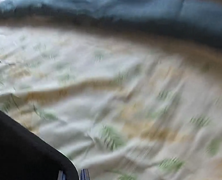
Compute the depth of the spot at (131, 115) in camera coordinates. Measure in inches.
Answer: The depth is 10.2 in.
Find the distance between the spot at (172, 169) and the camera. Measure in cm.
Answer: Close to 19.6 cm.
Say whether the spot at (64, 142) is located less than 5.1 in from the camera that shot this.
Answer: No
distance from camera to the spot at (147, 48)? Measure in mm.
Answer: Roughly 410 mm.
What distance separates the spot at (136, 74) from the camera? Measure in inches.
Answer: The depth is 13.0 in.
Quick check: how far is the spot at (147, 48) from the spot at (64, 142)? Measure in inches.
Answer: About 11.8 in, straight-line.
